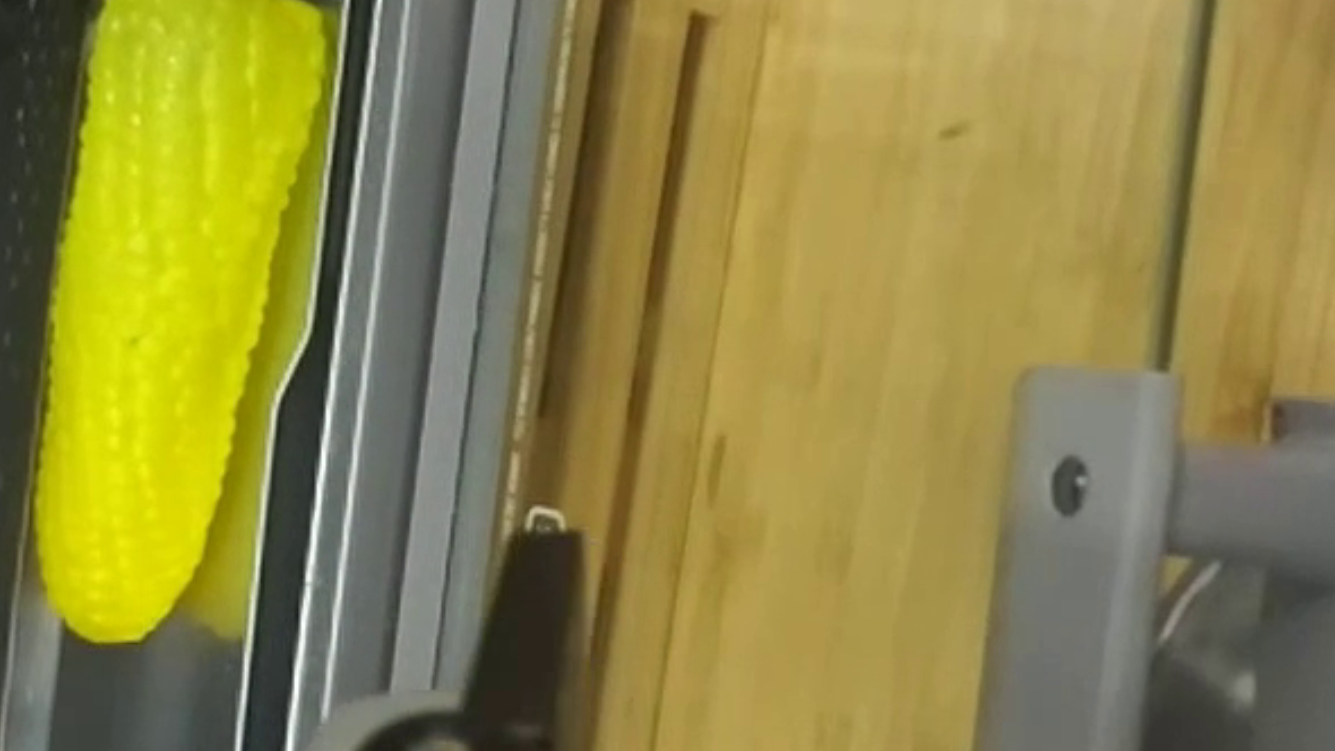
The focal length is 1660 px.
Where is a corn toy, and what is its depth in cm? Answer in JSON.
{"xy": [175, 292], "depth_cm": 36.7}
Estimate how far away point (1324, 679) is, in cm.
20.6
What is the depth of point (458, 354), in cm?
34.2
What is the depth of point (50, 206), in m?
0.417
